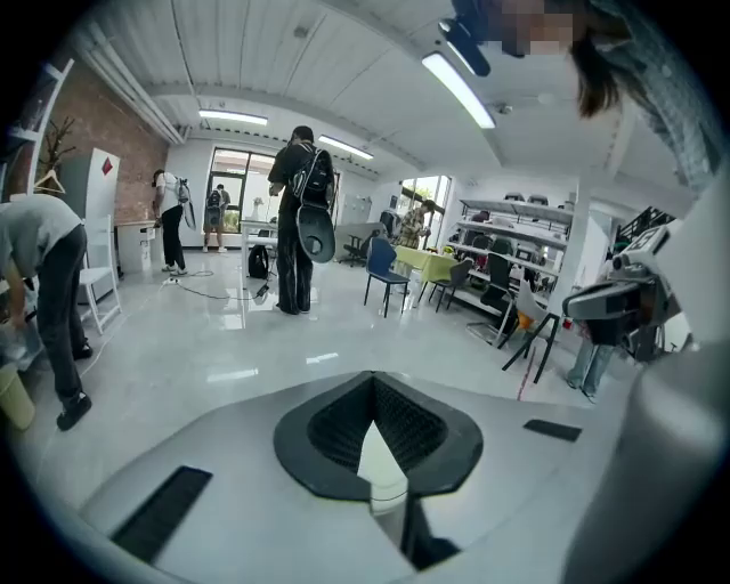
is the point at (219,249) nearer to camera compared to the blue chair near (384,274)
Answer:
No
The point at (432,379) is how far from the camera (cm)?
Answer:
109.2
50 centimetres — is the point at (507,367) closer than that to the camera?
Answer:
No
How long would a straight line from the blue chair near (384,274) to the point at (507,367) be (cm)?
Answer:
158.4
